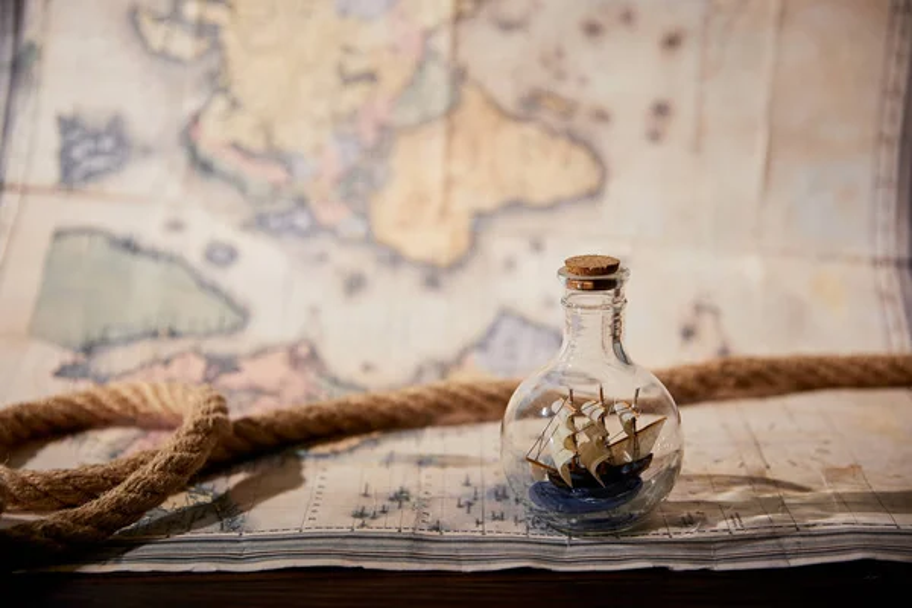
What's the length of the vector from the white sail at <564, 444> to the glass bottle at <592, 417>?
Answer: 0.5 inches
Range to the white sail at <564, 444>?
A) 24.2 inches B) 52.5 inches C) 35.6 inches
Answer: A
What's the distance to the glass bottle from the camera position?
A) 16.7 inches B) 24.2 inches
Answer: B
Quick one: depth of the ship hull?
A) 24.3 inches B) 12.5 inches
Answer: A
